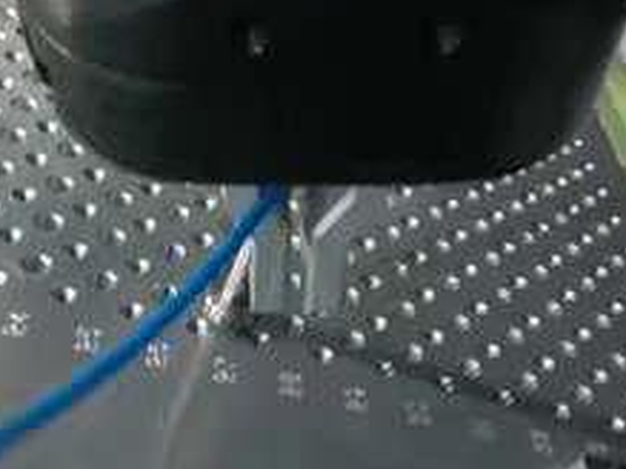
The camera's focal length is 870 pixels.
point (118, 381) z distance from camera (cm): 23.0
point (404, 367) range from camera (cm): 27.4
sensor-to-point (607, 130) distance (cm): 46.2
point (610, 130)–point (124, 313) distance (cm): 30.5
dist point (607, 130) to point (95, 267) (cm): 30.3
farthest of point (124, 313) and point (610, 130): point (610, 130)
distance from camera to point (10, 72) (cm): 31.7
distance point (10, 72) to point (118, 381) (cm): 14.7
